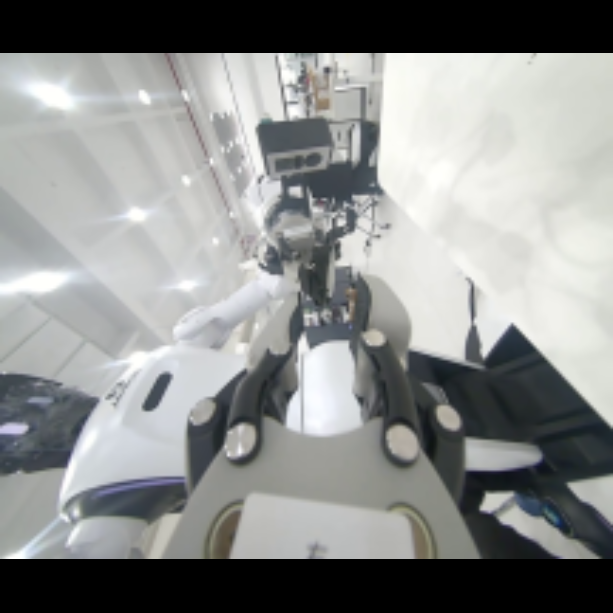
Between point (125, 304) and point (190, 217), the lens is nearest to point (125, 304).
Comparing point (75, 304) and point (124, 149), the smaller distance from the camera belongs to point (75, 304).
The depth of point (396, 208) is 2.34 meters.
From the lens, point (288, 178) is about 0.26 meters away.
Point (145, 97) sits 4.47 meters from the camera.
